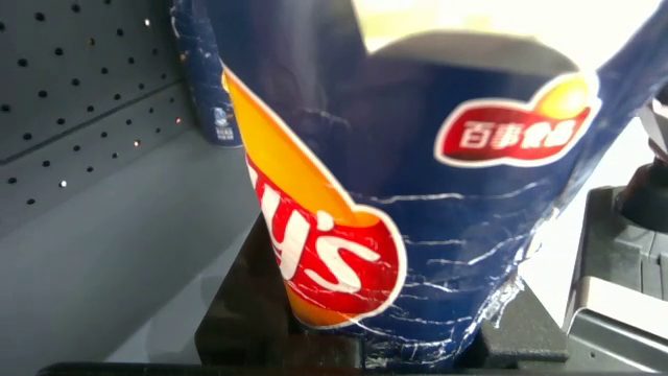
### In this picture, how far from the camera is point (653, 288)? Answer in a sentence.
Point (653, 288) has a depth from the camera of 14.9 inches.

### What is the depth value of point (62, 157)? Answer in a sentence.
The camera sees point (62, 157) at a depth of 11.0 inches.

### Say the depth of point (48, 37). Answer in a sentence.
The distance from the camera to point (48, 37) comes out to 9.6 inches.

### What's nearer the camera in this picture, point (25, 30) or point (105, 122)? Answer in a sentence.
Between point (105, 122) and point (25, 30), the nearer to the camera turns out to be point (25, 30).

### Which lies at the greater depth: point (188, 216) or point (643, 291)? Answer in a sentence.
When point (188, 216) and point (643, 291) are compared by camera distance, the farther is point (643, 291).

